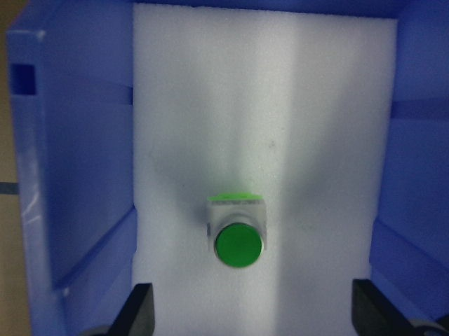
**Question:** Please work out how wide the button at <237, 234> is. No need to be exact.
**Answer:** Approximately 27 millimetres

